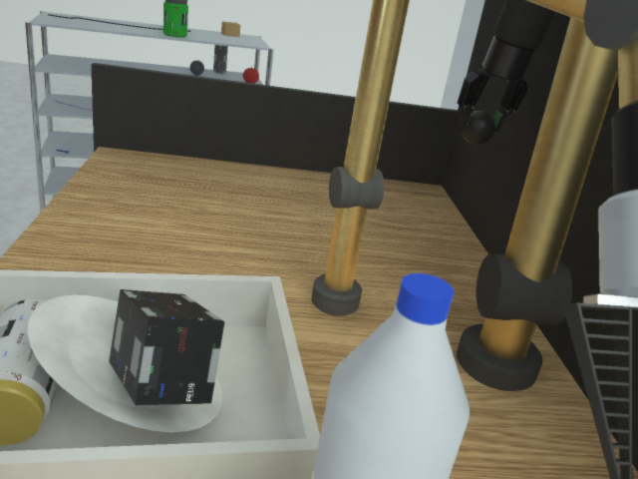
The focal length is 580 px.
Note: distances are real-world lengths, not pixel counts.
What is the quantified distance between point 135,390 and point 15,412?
125 mm

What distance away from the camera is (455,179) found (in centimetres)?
134.2

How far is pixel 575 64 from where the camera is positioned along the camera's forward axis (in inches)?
24.40

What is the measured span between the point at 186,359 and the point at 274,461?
121mm

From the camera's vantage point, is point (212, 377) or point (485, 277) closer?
point (212, 377)

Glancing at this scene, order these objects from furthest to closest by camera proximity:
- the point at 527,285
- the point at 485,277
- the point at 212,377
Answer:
the point at 485,277, the point at 527,285, the point at 212,377

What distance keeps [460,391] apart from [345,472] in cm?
8.5

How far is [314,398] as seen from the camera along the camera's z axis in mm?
686

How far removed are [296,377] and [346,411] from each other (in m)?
0.27

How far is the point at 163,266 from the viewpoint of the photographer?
904 mm

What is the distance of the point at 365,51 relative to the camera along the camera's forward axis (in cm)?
70.7

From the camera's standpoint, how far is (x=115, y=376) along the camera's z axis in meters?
0.60

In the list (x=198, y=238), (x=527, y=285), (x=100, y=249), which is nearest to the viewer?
(x=527, y=285)

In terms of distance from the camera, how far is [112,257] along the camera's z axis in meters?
0.91

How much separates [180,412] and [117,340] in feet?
0.33

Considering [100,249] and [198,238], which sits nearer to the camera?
[100,249]

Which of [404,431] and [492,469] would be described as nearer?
[404,431]

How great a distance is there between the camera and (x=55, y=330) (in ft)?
1.96

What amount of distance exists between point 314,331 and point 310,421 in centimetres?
26.2

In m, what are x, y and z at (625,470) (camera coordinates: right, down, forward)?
(0.170, 0.128, 0.319)

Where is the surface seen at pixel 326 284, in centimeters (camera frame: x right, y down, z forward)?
(1.1, 6.7, 85.2)

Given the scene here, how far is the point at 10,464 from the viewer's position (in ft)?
1.51

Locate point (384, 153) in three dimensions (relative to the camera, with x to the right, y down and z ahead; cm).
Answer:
(15.7, -20.7, 138.8)
